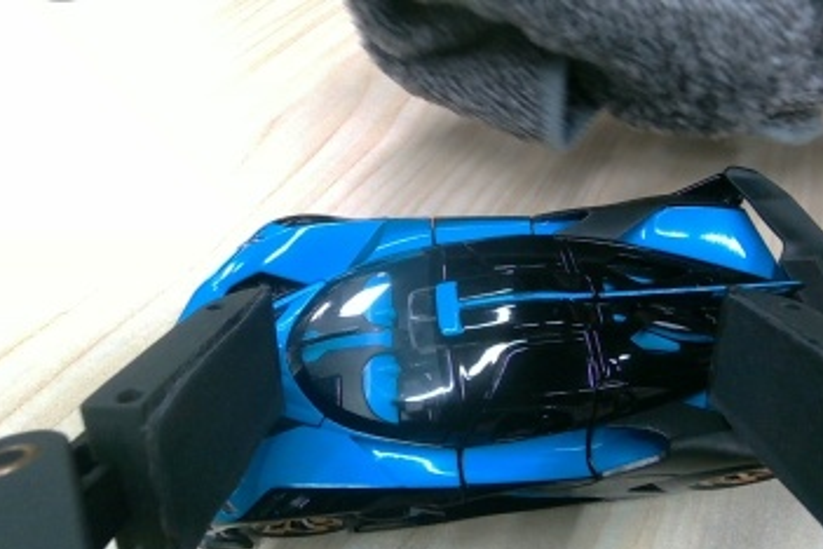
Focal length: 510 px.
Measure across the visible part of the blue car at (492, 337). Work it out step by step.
True span ≈ 6.4 cm
Opposite edges: (478, 219), (514, 510)
Span in the image = √((514 − 478)² + (510 − 219)²) = 293 px
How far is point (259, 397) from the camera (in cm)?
8.2
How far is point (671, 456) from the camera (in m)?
0.10
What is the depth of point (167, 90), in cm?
18.3
